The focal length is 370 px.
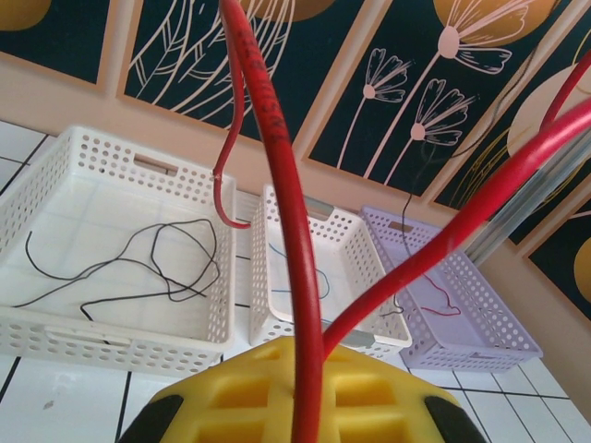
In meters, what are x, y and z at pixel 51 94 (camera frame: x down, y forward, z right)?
(-0.206, 0.578, -0.388)

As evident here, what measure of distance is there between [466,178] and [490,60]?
26.8cm

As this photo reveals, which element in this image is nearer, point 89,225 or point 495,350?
point 89,225

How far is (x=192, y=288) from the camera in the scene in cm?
49.3

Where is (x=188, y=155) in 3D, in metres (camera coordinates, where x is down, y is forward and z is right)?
(-0.128, 0.686, -0.197)

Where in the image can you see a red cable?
(293, 232)

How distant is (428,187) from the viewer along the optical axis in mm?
850

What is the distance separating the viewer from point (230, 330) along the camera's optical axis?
1.207 feet

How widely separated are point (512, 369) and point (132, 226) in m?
0.722

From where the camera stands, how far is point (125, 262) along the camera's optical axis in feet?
1.560

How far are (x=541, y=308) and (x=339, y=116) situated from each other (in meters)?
0.648

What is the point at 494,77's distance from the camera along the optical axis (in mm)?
705

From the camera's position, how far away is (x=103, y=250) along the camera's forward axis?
0.475 m

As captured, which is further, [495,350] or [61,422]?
[495,350]

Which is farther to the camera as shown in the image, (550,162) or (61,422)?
(550,162)

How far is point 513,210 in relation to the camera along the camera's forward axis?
0.929 metres

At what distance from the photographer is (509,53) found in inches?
26.74

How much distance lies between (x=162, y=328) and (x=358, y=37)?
54.2 cm
